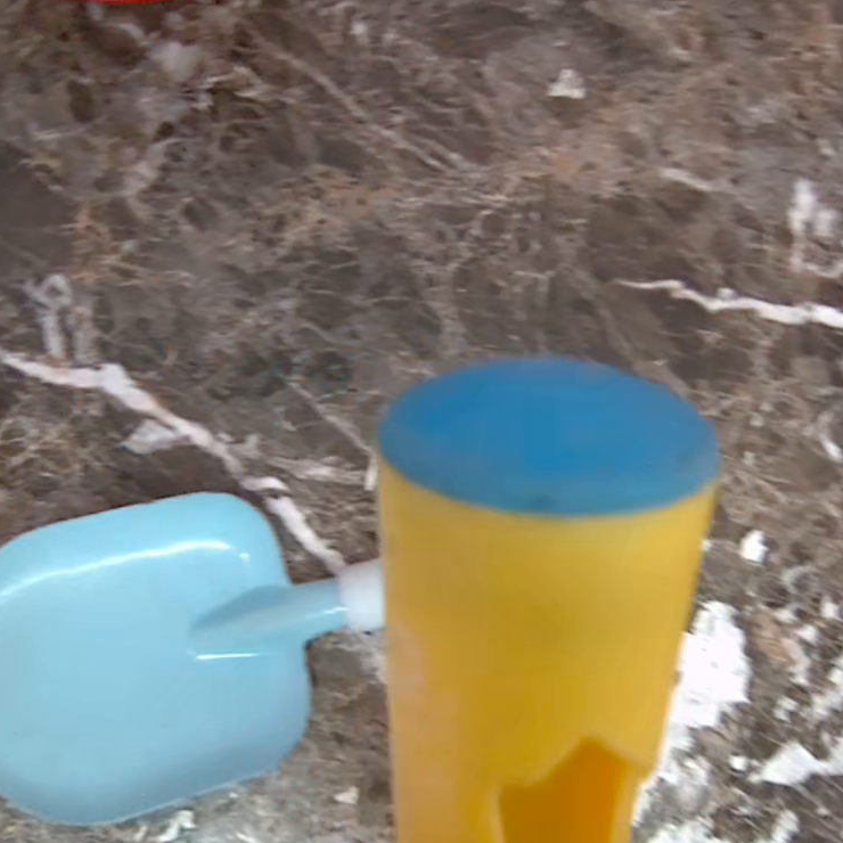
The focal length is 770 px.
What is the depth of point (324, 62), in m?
0.219
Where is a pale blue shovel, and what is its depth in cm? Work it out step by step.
Location: (125, 679)
Edge pixels: (130, 507), (201, 792)
Size in the image = √((201 − 130)² + (792 − 507)²) = 294 px
Real size ≈ 7.2 cm
Distance = focal length × real size ÷ size in the image = 770 × 7.2 ÷ 294 = 18.9 cm
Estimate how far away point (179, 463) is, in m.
0.213
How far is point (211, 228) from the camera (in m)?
0.214
